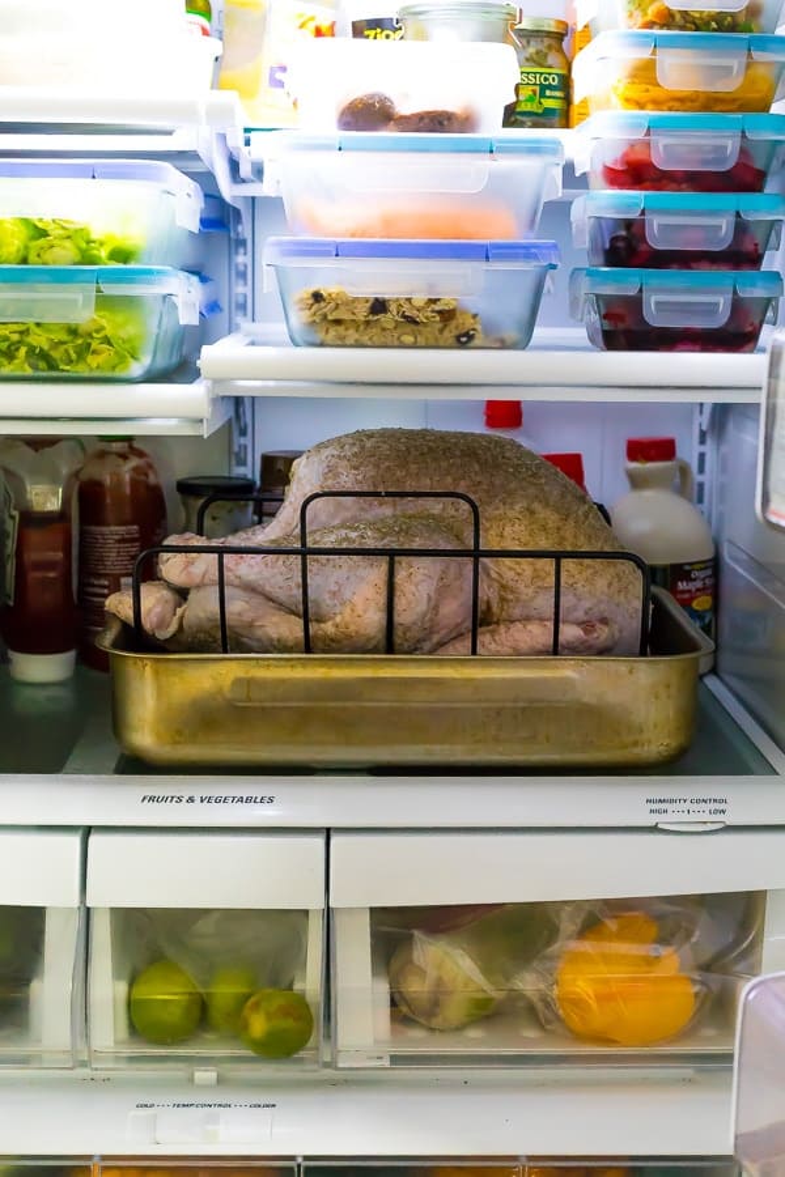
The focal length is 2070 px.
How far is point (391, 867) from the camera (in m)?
1.41
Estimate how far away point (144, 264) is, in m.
1.44
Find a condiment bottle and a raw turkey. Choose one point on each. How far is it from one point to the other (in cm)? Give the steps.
Condiment bottle: at (113, 531), depth ≈ 174.4 cm
Raw turkey: at (421, 582), depth ≈ 144.6 cm
Difference in the image plane ≈ 25.9 cm
Depth difference = 174.4 - 144.6 = 29.8 cm
Total distance = √(difference in the image plane² + depth difference²) = √(25.9² + 29.8²) = 39.5 cm
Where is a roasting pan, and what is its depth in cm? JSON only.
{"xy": [408, 704], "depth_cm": 142.9}
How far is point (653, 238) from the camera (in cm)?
146.5
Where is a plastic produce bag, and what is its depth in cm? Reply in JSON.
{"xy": [640, 967], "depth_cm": 145.1}
